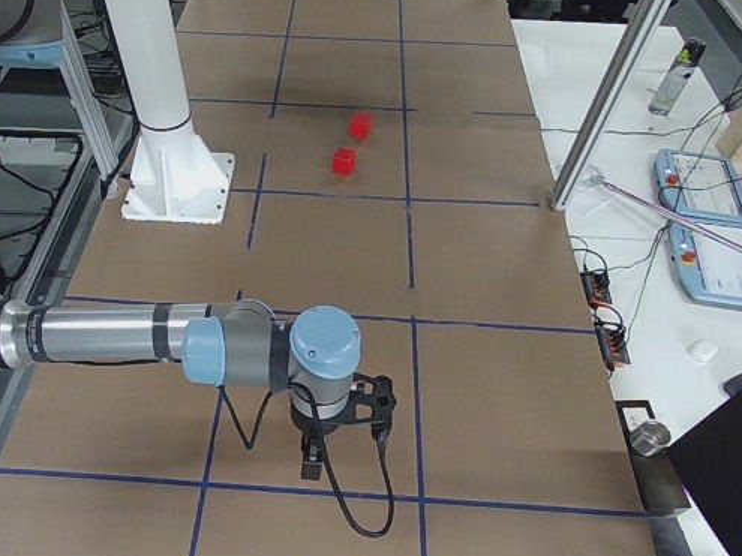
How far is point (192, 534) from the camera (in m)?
0.975
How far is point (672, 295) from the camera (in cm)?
141.6
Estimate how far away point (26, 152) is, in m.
2.739
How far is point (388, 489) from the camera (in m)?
1.019
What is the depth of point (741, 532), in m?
0.883
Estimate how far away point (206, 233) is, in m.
1.397
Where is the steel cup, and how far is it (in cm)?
(649, 438), 108.9 cm
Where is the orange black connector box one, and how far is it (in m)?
(595, 282), 1.385 m
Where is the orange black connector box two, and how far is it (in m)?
(610, 334), 1.295 m
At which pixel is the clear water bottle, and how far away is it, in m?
(675, 81), 1.782 m
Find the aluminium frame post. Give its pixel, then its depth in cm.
(654, 3), 101.8 cm
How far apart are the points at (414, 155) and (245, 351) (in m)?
1.166
